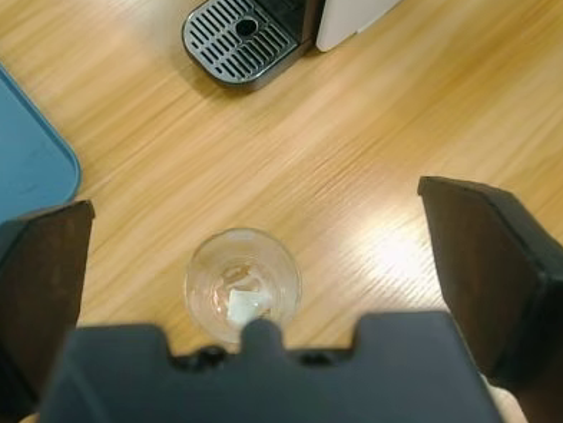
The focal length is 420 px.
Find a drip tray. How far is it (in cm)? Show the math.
Location: (232, 36)
Edge pixels: (202, 6), (267, 71)
Span in pixels = √((267 − 202)² + (71 − 6)²) = 92 px
Actual span ≈ 8.0 cm
Distance from the camera = focal length × actual span / span in pixels = 420 × 8.0 / 92 = 36.5 cm
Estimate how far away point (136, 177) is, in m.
0.355
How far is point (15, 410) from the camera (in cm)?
8.7
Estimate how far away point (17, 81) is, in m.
0.372
